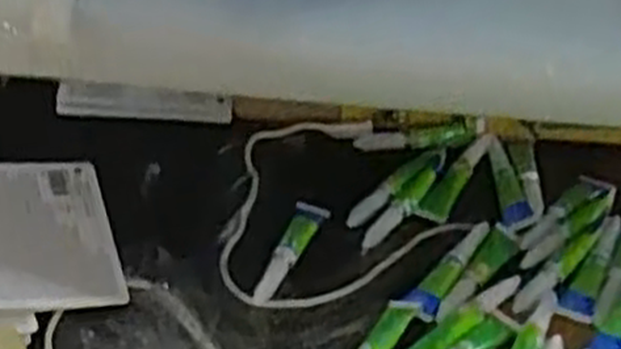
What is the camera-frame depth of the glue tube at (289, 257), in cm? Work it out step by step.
Edges: (314, 205), (265, 303)
Physical size across the line of sight: about 6.2 cm
Apparent size = sqrt((314 - 265)^2 + (303 - 205)^2) = 110 px
Focal length: about 970 px
Depth = focal length * physical size / apparent size = 970 * 6.2 / 110 = 54.7 cm
